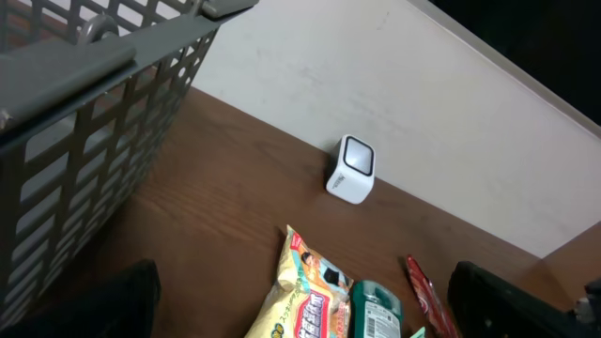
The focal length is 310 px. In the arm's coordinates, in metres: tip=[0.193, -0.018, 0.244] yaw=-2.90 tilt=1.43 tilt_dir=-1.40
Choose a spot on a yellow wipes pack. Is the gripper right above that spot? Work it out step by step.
Yellow wipes pack: pixel (305, 310)
Where the gripper would land: below the picture
Error right in the picture ~ 0.126 m
Error up in the picture ~ 0.131 m
Picture right, in the arm's axes = (cos(yaw), sin(yaw)) = (cos(-2.90), sin(-2.90)) = (-0.971, -0.239)
Picture up, in the arm's axes = (-sin(yaw), cos(yaw)) = (0.239, -0.971)
Move = error right * picture right + error up * picture up = 0.126 * (-0.971, -0.239) + 0.131 * (0.239, -0.971) = (-0.091, -0.157) m
Target = tip + move = (0.193, -0.018) + (-0.091, -0.157) = (0.102, -0.175) m
Length of the move = sqrt((-0.091)**2 + (-0.157)**2) = 0.181 m
Lined up (within 0.02 m)? 0.181 >= 0.02, so no
